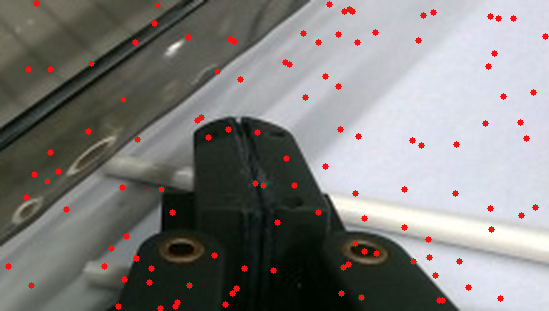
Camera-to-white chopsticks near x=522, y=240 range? 12.0 centimetres
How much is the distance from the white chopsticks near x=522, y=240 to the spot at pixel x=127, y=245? 8.1 centimetres
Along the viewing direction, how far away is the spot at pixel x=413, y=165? 12.6 centimetres
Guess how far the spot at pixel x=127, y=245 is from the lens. 10.9 centimetres
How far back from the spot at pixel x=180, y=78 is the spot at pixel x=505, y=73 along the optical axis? 2.7 centimetres
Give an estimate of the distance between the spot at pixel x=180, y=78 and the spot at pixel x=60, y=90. 3.5 centimetres
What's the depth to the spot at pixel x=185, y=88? 12.0 centimetres
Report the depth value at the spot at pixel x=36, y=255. 10.5 centimetres
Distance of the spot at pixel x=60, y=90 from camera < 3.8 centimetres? no
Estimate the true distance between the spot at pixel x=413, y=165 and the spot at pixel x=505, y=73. 3.6 centimetres
